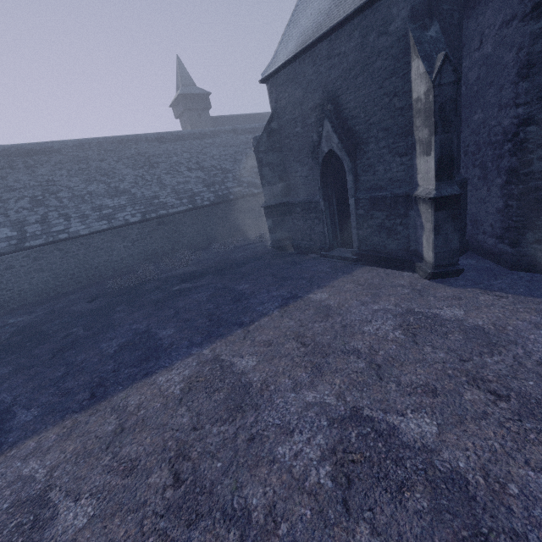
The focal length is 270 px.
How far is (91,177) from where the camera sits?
17.8 metres

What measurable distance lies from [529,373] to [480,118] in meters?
7.04

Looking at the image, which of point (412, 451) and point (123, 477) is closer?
point (412, 451)

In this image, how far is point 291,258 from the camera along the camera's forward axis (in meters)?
12.6

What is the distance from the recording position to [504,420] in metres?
3.58

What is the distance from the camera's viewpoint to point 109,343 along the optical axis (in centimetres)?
808

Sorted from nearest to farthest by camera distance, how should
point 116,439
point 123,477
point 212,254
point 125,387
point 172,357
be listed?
point 123,477, point 116,439, point 125,387, point 172,357, point 212,254

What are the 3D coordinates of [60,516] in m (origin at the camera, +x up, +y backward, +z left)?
(-3.23, -3.57, 2.77)

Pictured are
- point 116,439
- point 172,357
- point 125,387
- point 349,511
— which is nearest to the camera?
point 349,511

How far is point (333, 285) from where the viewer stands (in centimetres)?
875

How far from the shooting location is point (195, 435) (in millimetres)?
4344

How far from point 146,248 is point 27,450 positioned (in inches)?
549

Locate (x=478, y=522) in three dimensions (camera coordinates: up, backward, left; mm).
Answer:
(-2496, -2693, -2058)

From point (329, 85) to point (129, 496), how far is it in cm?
1168

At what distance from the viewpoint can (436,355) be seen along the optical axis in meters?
4.94

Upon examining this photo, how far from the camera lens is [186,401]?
5105 millimetres

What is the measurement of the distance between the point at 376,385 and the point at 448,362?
1.38 m

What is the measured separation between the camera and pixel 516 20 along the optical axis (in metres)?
5.96

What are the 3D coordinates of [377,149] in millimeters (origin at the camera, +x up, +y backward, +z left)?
(3899, -8695, -3410)

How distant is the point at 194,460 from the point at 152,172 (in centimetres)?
1989

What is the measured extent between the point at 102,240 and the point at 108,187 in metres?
4.04

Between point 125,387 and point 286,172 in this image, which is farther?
point 286,172
